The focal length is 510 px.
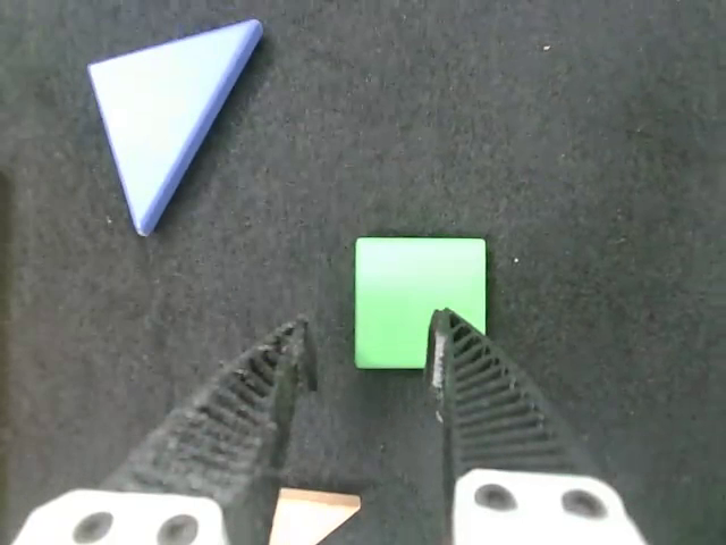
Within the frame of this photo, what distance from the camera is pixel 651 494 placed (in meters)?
0.145

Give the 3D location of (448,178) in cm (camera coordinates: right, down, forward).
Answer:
(2.7, -2.5, 14.9)

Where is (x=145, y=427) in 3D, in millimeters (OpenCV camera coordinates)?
(-59, 46, 145)

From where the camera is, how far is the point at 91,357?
146 mm

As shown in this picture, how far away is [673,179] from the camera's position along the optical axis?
0.149 meters

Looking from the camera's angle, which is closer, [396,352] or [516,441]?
[516,441]

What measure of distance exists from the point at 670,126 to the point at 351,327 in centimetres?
10.9

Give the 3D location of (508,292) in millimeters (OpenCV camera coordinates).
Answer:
(44, 8, 148)

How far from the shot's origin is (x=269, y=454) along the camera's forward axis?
0.086 metres

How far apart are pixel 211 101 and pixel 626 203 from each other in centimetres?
12.1

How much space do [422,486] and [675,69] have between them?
5.54 inches

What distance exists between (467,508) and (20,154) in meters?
0.150

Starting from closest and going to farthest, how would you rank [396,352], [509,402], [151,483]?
[151,483], [509,402], [396,352]

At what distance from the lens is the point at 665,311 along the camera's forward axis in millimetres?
148

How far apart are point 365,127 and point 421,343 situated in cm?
6.4

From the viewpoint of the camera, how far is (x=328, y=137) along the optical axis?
5.88 inches

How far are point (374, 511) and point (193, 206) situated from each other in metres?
0.100

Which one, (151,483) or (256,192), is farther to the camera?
(256,192)

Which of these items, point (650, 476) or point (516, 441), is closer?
point (516, 441)

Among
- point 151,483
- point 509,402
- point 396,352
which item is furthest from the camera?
point 396,352

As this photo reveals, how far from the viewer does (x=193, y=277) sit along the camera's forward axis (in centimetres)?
14.7

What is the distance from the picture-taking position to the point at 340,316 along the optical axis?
0.147 m

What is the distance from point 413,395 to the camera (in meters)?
0.146
